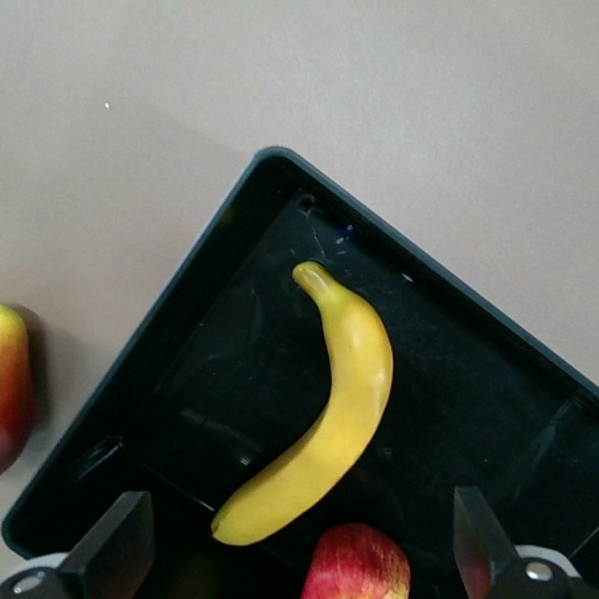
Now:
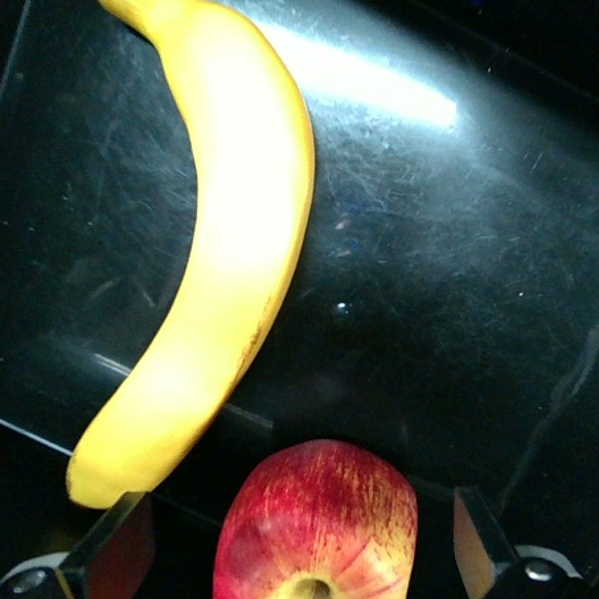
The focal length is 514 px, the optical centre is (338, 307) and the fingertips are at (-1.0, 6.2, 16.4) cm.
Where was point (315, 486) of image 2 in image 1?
[363, 555]
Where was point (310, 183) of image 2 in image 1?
[388, 394]
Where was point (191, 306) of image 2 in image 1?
[316, 452]
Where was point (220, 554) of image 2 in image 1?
[309, 585]
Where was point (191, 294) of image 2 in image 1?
[317, 446]
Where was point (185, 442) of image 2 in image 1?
[292, 518]
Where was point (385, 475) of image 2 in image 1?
[396, 552]
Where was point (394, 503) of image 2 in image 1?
[400, 569]
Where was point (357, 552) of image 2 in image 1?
[383, 594]
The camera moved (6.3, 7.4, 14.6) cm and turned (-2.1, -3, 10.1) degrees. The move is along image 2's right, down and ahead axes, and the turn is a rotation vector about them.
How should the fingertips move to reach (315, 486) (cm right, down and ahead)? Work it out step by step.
In image 1: (363, 555)
Lens distortion: small
Without the rotation = (363, 555) rotated by (2.1, 3, -10.1) degrees = (430, 523)
Disparity in x = 430 - 315 = 115 px
Pixels from centre = 430 - 338 = 92 px
Depth = (focal length · move right - pixels from centre · move ahead) / disparity = (514 · 6.3 - 92 · 14.6) / 115 = (3238.2 - 1343.2) / 115 = 1895 / 115 = 16.5 cm
Right of the camera = (x - centre x) · depth / focal length = (315 - 338) · 16.5 / 514 = -0.7 cm
Down from the camera = (y - centre y) · depth / focal length = (486 - 307) · 16.5 / 514 = 5.7 cm
Offset = (right, down, depth) - fingertips = (-0.7, 5.7, 16.5) - (-1.0, 6.2, 16.4) = (0.3, -0.5, 0.1) cm
Is that point where the fingertips would close? yes
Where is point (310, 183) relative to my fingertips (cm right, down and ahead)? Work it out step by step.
In image 1: (388, 394)
Lens distortion: small
Without the rotation = (388, 394) rotated by (2.1, 3, -10.1) degrees = (428, 363)
Disparity in y = 363 - 183 = 180 px
Pixels from centre = 363 - 307 = 56 px
Depth = (focal length · move down - pixels from centre · move ahead) / disparity = (514 · 7.4 - 56 · 14.6) / 180 = (3803.6 - 817.6) / 180 = 2986 / 180 = 16.6 cm
Right of the camera = (x - centre x) · depth / focal length = (310 - 338) · 16.6 / 514 = -0.9 cm
Down from the camera = (y - centre y) · depth / focal length = (183 - 307) · 16.6 / 514 = -4.0 cm
Offset = (right, down, depth) - fingertips = (-0.9, -4.0, 16.6) - (-1.0, 6.2, 16.4) = (0.1, -10.2, 0.2) cm
Is that point where the fingertips would close? no
